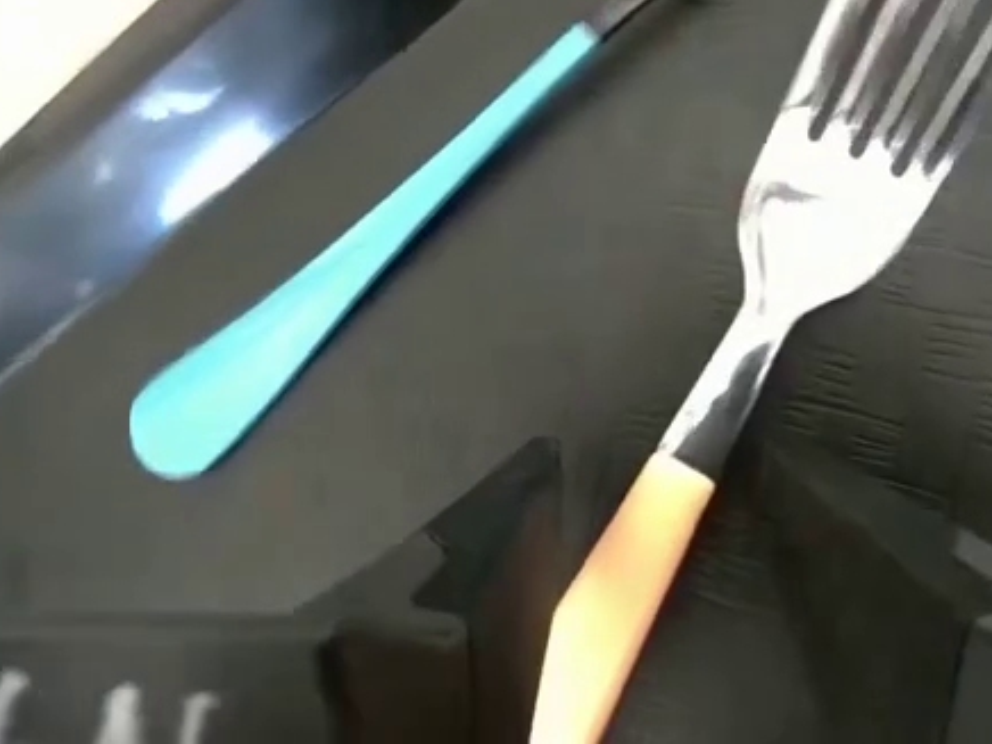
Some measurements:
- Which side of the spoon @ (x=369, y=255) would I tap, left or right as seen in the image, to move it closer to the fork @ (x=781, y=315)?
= left
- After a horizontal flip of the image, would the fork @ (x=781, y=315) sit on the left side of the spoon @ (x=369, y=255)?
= yes
